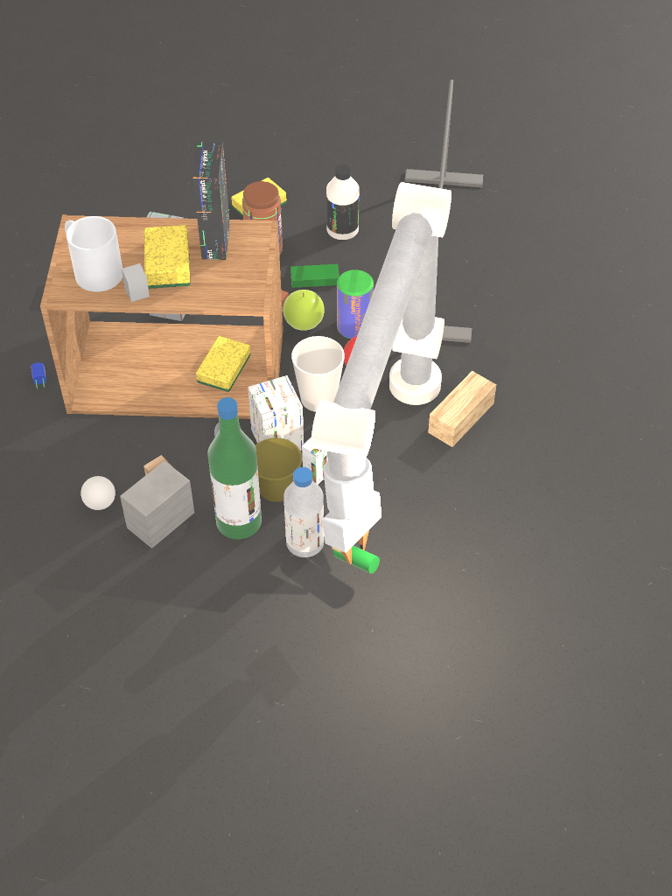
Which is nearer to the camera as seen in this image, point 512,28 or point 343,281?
point 343,281

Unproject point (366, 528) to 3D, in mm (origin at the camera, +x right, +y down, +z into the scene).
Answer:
(46, 121, 2031)

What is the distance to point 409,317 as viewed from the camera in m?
2.241

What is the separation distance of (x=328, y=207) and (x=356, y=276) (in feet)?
0.836

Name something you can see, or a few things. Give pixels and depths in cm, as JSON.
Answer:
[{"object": "block", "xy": [462, 409], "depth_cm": 232.9}, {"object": "can", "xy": [353, 301], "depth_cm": 241.8}]

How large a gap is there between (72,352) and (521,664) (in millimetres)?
955

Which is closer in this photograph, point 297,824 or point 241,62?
point 297,824

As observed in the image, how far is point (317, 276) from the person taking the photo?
257.3cm

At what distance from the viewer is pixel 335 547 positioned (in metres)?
2.013

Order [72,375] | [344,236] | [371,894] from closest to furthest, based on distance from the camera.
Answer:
[371,894] → [72,375] → [344,236]

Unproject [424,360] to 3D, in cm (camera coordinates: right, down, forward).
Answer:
(15.4, -15.3, 233.7)

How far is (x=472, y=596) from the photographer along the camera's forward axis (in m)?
2.155

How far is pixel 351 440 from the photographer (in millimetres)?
1885

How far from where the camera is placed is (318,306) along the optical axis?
2474mm

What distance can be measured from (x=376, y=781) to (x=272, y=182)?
1.296 m

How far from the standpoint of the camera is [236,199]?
8.852ft

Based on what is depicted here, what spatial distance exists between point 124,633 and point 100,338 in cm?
63.2

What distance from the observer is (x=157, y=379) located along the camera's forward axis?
2429mm
